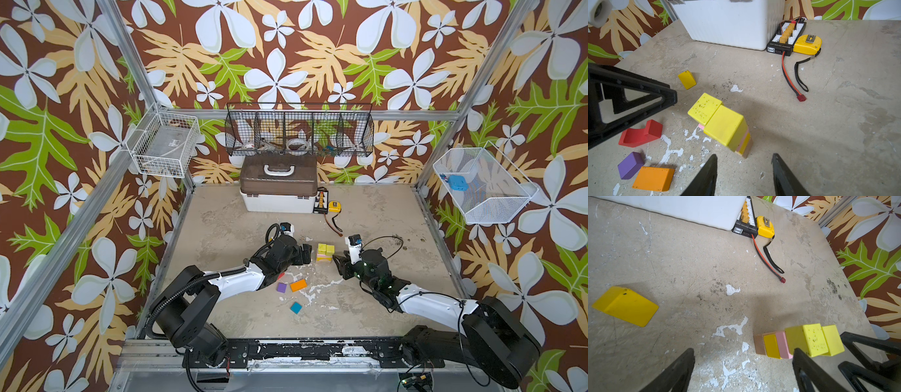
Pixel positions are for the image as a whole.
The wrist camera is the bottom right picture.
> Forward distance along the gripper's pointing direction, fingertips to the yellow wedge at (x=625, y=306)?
Approx. 4.4 centimeters.
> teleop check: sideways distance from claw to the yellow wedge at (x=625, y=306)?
From here, 13.2 centimeters left.
